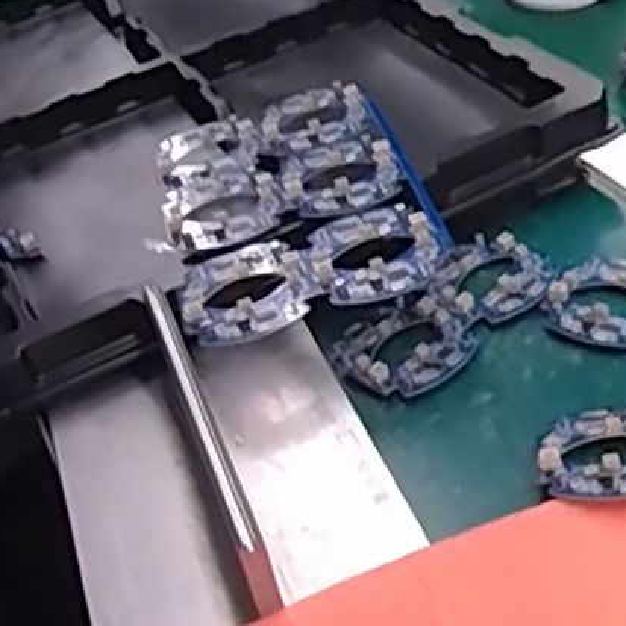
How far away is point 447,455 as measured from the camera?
466mm

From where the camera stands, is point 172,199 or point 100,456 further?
point 172,199

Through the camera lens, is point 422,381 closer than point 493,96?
Yes

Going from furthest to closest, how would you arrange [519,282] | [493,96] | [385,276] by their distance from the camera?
1. [493,96]
2. [519,282]
3. [385,276]

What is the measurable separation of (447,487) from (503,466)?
0.091ft

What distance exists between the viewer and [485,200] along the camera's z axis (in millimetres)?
577

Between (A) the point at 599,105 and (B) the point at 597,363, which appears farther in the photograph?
(A) the point at 599,105

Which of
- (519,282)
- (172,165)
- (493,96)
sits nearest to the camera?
(519,282)

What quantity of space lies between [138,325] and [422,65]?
311mm

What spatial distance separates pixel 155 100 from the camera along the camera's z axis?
2.367 feet

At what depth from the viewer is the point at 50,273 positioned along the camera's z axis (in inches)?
23.29

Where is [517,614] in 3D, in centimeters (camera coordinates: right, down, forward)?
(7.6, 11.3, 38.0)

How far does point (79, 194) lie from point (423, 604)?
0.385m

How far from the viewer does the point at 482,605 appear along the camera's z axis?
1.256 ft

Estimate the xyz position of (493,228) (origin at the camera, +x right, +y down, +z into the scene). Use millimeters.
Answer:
(101, -47, 582)

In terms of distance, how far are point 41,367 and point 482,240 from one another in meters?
0.247

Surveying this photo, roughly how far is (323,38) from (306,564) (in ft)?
1.484

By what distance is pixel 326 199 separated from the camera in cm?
53.9

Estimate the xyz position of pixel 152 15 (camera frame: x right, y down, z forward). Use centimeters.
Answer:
(-13.7, -25.2, 89.1)

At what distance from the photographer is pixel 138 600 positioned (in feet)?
1.397

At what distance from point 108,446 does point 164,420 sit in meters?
0.030

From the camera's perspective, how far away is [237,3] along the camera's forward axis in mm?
887

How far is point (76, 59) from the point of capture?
807 millimetres
